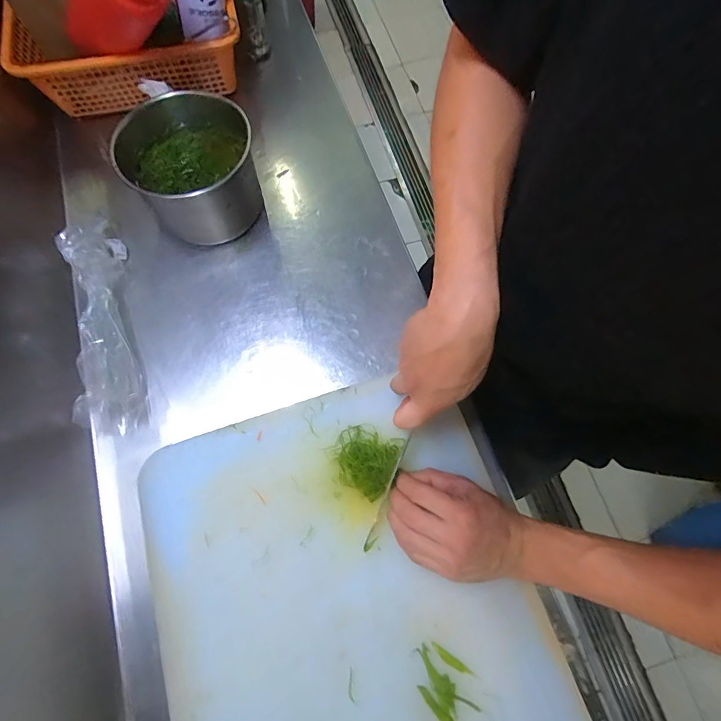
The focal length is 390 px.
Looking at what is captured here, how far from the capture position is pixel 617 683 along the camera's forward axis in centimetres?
117.8

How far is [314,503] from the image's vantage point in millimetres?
397

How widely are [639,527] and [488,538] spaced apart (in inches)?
42.73

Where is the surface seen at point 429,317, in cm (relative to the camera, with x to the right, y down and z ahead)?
(5.5, -3.4, 31.4)

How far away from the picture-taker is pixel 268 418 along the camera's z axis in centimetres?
42.5

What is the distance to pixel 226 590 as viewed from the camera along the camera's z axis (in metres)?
0.37

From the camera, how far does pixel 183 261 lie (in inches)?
20.56

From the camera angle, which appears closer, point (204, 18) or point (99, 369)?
point (99, 369)

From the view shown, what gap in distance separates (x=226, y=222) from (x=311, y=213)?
0.12 metres

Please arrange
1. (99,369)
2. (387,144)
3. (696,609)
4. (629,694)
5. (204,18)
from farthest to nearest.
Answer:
(387,144) → (629,694) → (204,18) → (99,369) → (696,609)

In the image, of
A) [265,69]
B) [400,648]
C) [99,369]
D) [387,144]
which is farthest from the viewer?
[387,144]

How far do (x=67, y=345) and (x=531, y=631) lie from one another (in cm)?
58.0

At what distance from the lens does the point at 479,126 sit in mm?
308

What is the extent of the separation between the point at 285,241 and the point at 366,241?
0.356 ft

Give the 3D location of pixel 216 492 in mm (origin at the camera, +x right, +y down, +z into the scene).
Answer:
(-146, 134, 399)

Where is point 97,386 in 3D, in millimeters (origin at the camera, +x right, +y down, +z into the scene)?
(-286, 28, 428)

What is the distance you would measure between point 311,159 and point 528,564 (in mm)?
568

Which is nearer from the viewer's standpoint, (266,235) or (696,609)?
(696,609)

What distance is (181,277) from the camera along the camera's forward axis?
51.8cm

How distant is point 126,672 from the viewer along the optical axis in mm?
368

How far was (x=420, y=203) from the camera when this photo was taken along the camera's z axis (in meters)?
1.59

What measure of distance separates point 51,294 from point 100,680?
17.72 inches

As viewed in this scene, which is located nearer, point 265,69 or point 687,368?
point 687,368
